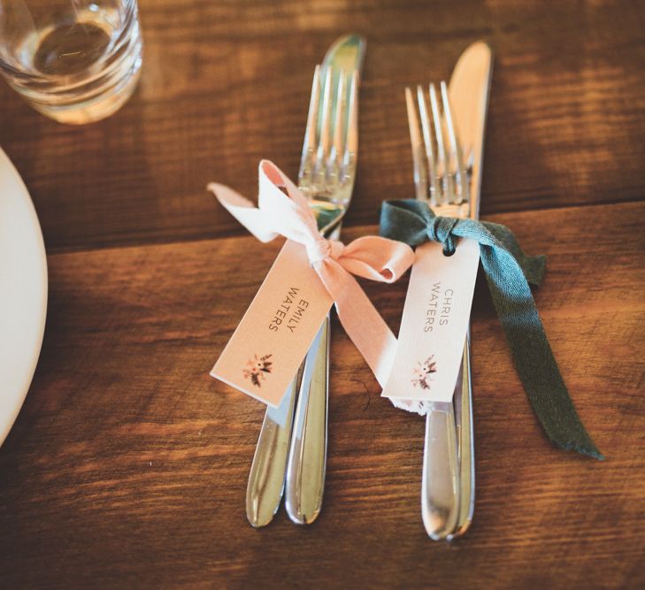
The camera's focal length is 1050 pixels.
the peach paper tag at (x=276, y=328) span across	1.2 inches
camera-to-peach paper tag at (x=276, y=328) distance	17.9 inches
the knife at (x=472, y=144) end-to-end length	9.6 inches
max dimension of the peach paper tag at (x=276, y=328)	2.6 inches
